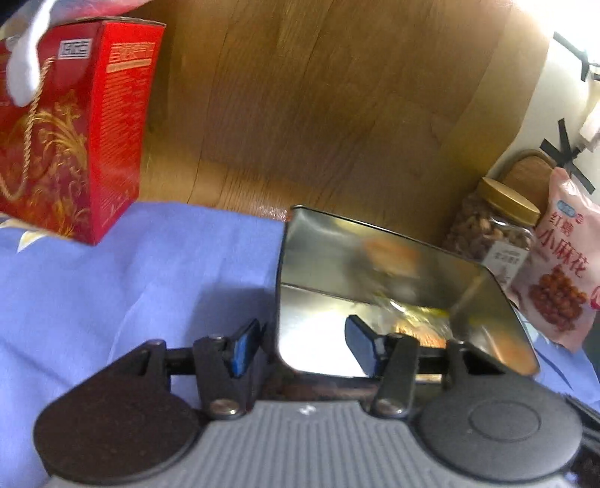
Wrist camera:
**Question:** camera to the surface at (351, 229) distance pls
In millimeters, please.
**Answer:** 188 mm

**Question:** Report the depth difference of the surface at (295, 99) with respect to the surface at (524, 347). In millimeters, please.
**Answer:** 97 mm

**Question:** Depth to the surface at (375, 249), please. In millimeters, please.
**Answer:** 194 mm

**Question:** When you look at this picture and think about how far things are from the camera, which would you say is nearer, the surface at (390, 162) or the surface at (101, 232)?
**Answer:** the surface at (101, 232)

**Question:** Roughly how far is the surface at (324, 99) from the surface at (524, 347) in the actual scene? In millimeters, please.
**Answer:** 289 mm

**Question:** Distance from the surface at (101, 232) to the surface at (375, 249)? In millimeters, please.
**Answer:** 241 mm

**Question:** distance from camera to the surface at (324, 99)? In millimeters, please.
**Answer:** 252 mm

**Question:** In the actual world, the surface at (351, 229) is how far from the surface at (390, 162)? In millimeters, please.
**Answer:** 159 mm

